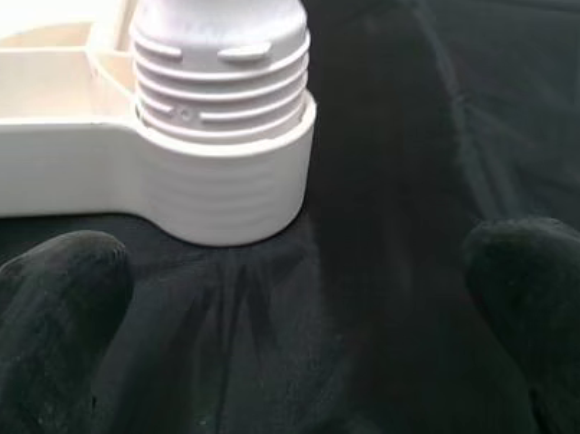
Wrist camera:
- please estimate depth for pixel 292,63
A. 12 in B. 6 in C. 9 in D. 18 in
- B. 6 in
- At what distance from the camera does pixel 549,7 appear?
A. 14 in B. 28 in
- A. 14 in
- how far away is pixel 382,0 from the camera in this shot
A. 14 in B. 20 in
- A. 14 in
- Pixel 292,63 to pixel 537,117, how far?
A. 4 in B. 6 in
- B. 6 in
